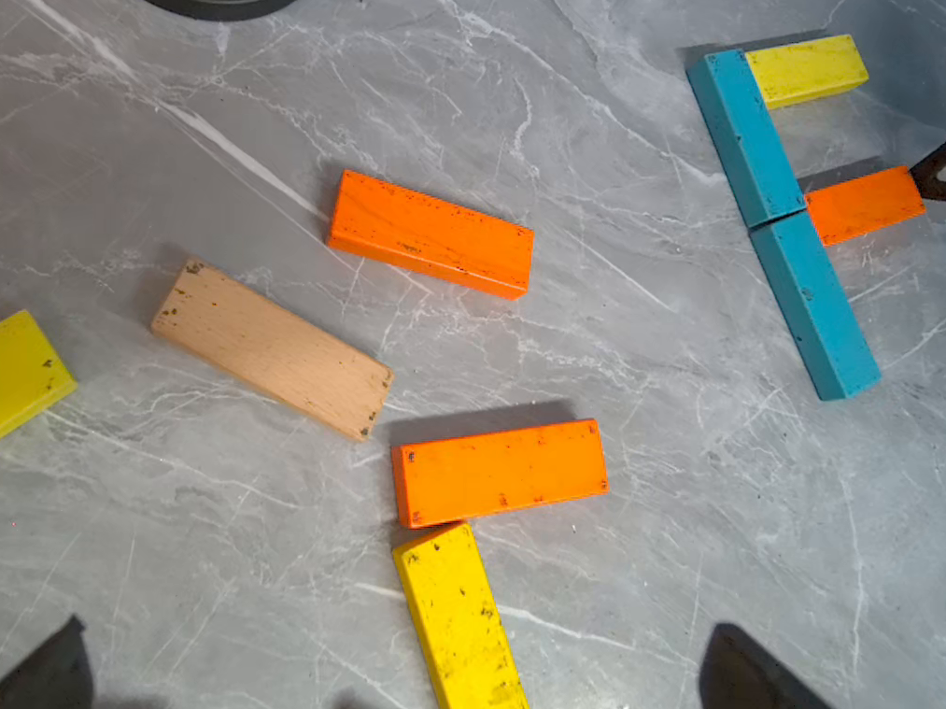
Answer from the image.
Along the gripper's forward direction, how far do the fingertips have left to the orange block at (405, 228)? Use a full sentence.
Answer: Projected onto the approach axis, the distance from the fingertips to the orange block at (405, 228) comes to 7in.
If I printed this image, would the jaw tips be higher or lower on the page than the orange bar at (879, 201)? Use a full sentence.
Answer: In the image, the jaw tips appear lower than the orange bar at (879, 201).
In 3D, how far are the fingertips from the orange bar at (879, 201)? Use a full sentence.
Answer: The gap from the gripper tips to the orange bar at (879, 201) is around 15in.
